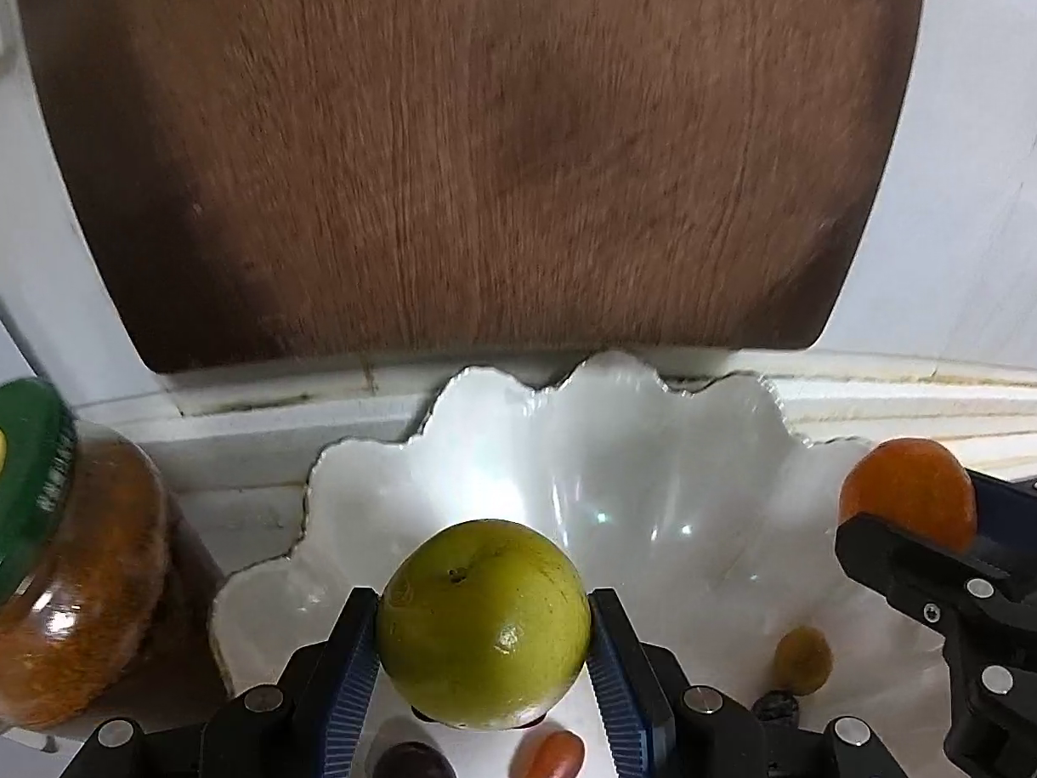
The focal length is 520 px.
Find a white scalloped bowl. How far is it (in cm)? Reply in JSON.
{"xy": [683, 501], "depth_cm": 22.3}
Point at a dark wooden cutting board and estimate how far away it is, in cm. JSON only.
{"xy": [339, 122], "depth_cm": 11.2}
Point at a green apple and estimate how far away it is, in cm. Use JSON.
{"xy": [485, 620], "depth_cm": 9.5}
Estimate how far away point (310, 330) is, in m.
0.166
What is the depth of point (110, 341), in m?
0.192
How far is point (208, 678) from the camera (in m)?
0.142
